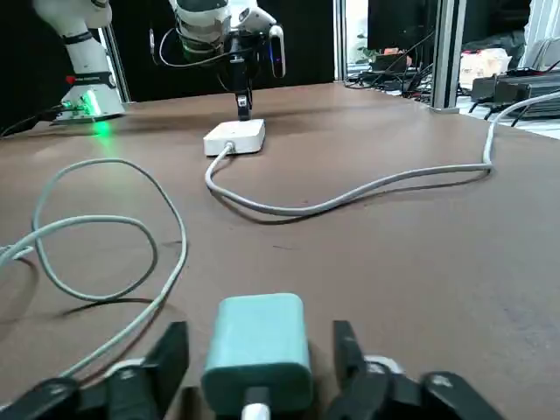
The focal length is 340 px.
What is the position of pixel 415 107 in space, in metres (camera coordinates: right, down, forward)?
(0.323, -0.252, 0.813)

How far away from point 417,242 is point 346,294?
79 mm

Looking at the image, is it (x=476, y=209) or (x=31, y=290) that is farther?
(x=476, y=209)

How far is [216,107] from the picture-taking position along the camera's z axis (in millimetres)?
1189

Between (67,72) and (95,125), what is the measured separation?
305mm

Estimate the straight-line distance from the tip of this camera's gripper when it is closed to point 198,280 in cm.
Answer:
8.3

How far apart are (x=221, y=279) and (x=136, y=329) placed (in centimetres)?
5.9

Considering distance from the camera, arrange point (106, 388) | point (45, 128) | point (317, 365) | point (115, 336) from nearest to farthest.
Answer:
point (106, 388)
point (317, 365)
point (115, 336)
point (45, 128)

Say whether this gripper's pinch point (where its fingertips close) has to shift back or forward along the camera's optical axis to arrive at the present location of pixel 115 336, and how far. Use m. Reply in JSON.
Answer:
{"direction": "forward", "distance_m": 0.022}

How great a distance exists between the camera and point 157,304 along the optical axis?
20.1 cm

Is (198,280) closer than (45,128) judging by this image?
Yes

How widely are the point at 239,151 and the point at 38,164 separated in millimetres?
368

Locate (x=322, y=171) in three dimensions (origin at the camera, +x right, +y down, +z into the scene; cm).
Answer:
(5.0, -4.9, 41.5)

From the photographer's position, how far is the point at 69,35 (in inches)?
40.82

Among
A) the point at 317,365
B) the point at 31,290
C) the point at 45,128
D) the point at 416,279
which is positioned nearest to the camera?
the point at 317,365

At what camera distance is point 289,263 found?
0.234 m

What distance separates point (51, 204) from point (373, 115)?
2.085 feet

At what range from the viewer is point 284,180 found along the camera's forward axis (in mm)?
395

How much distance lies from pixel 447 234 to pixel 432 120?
1.548 ft

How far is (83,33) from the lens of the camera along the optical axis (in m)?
1.059

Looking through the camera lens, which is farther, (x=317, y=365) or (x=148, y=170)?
(x=148, y=170)

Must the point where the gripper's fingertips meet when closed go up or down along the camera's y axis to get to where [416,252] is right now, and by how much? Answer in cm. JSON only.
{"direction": "up", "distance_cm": 2.6}

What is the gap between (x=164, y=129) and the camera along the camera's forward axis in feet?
2.740

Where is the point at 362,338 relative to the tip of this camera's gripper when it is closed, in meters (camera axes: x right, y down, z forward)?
(0.049, 0.008, 0.011)

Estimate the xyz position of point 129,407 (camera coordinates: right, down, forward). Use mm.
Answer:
(-37, 48, 83)

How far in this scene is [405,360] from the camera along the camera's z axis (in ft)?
0.497

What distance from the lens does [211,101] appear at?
140.8 cm
